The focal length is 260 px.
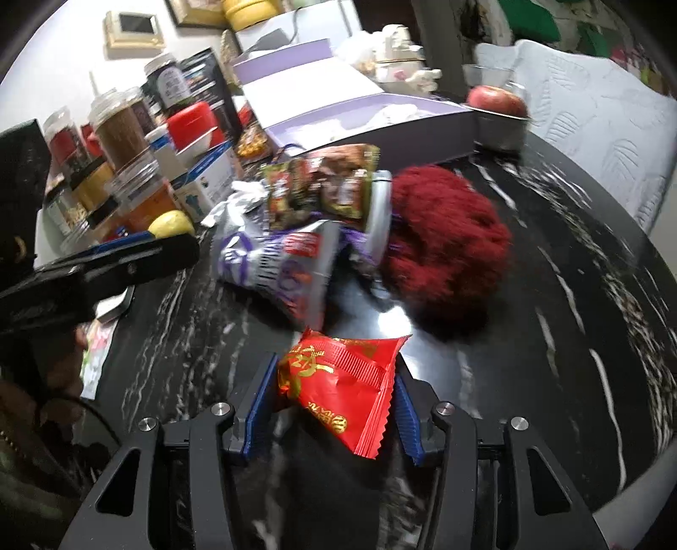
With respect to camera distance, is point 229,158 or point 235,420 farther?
point 229,158

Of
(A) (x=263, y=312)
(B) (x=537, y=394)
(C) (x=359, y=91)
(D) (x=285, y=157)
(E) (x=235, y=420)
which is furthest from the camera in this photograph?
(C) (x=359, y=91)

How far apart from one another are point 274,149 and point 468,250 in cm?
31.9

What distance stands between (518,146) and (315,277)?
294 millimetres

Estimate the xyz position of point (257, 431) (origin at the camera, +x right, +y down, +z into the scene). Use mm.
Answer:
(-25, 48, 75)

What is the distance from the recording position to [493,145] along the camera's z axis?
0.766 ft

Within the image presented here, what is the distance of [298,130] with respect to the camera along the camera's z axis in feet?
1.210

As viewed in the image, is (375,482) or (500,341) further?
(500,341)

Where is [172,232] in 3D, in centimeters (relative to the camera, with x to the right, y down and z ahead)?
(-17.2, -6.0, 23.5)

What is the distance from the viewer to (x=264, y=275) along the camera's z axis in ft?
0.480

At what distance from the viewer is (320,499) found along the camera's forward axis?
90mm

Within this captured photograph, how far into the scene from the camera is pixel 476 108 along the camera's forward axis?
0.214 metres

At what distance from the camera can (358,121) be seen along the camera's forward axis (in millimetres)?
386

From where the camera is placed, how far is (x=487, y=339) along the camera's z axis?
0.120 m

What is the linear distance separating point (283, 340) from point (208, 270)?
12.6 centimetres

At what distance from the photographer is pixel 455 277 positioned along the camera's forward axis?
10.8 centimetres

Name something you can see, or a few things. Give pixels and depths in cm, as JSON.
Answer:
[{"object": "red snack packet", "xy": [338, 380], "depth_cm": 9.4}, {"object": "red fluffy cloth", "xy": [444, 253], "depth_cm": 11.0}, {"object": "black marble table", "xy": [550, 317], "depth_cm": 11.3}]

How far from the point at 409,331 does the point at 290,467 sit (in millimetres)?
95
